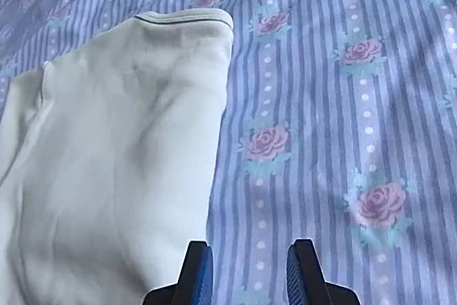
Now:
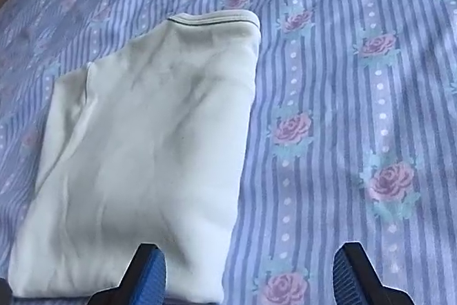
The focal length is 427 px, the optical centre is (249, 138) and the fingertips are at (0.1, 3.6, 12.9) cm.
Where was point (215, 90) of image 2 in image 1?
[182, 96]
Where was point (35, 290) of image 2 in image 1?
out of view
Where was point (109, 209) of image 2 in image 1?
[62, 227]
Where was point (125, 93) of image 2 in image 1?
[85, 96]
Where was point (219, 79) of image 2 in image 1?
[187, 84]
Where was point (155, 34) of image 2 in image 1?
[118, 32]
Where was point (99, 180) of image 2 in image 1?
[53, 193]
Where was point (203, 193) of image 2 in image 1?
[167, 213]
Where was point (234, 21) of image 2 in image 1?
[204, 20]
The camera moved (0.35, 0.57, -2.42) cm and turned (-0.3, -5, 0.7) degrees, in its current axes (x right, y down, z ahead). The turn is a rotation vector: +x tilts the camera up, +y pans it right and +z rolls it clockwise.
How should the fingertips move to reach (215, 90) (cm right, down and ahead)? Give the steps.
In image 1: (182, 96)
Lens distortion: small
With the camera's turn undone = (182, 96) rotated by (0.3, 5, -0.7) degrees = (219, 95)
Shift in y = 95 − 90 = 5 px, too small to triangulate
Depth ≈ 23.8 cm
Right of the camera = (x − centre x) × depth ÷ focal length = (215 − 249) × 23.8 ÷ 427 = -1.9 cm
Down from the camera = (y − centre y) × depth ÷ focal length = (90 − 138) × 23.8 ÷ 427 = -2.7 cm
Offset = (right, down, depth) − fingertips = (-1.9, -2.7, 23.8) − (0.1, 3.6, 12.9) = (-2.0, -6.3, 10.9) cm
Between the fingers? no
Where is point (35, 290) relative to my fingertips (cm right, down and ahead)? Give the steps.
In image 1: out of view, so can't triangulate
Depth ≈ 24.0 cm
Right of the camera ≈ -13.9 cm
Down from the camera ≈ 9.8 cm
Offset = (right, down, depth) − fingertips = (-13.9, 9.8, 24.0) − (0.1, 3.6, 12.9) = (-14.0, 6.2, 11.1) cm
Between the fingers? no
